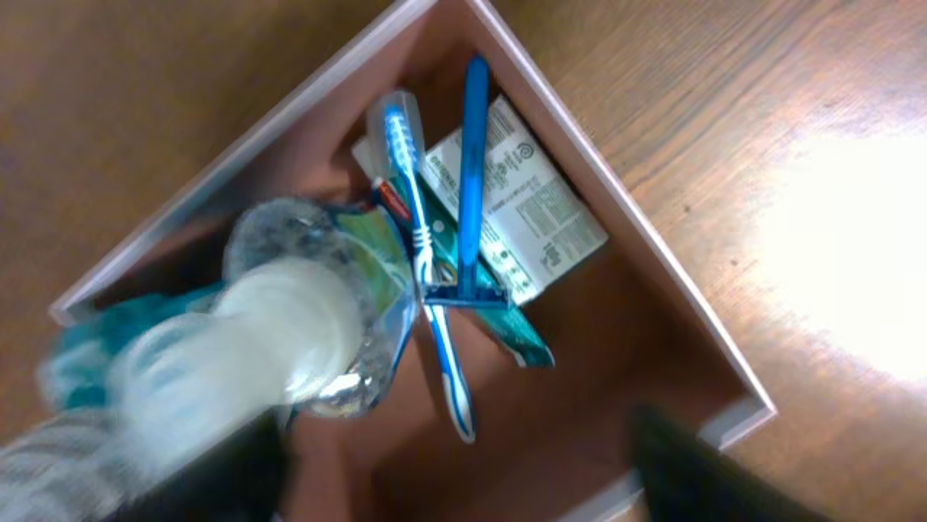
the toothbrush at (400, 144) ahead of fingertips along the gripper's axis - 138 mm
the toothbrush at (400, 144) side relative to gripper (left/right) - left
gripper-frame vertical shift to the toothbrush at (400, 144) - 27 mm up
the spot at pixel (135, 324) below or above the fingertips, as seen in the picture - above
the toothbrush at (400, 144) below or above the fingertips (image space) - above
